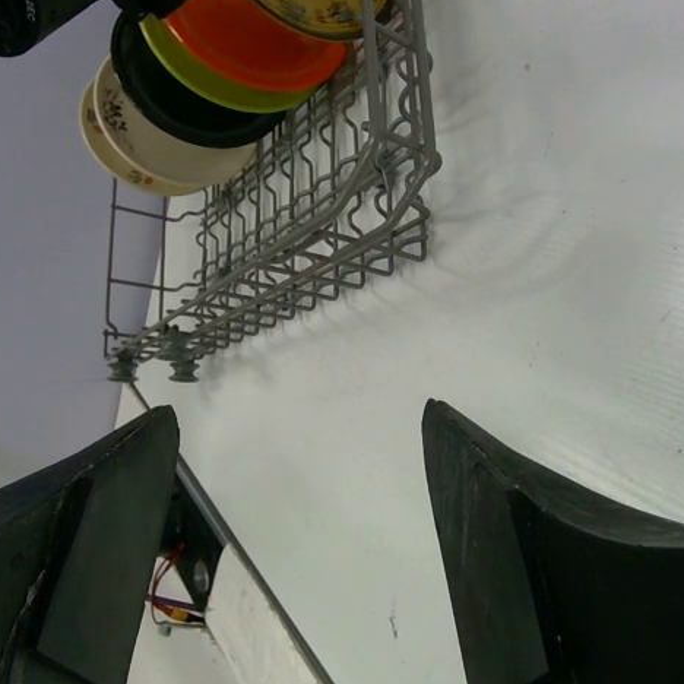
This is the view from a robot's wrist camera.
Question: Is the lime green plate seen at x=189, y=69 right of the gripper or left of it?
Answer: Left.

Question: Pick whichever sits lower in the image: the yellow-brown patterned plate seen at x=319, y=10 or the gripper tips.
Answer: The gripper tips.

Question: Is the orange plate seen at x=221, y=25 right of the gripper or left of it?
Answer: Left.

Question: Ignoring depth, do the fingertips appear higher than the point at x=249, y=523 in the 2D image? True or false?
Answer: True.

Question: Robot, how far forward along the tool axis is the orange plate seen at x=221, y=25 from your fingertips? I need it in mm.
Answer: Approximately 332 mm.

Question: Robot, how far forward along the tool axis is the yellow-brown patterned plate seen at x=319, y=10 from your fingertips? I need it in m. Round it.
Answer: Approximately 0.31 m.

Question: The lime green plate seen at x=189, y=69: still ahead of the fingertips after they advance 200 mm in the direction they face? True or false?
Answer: True.

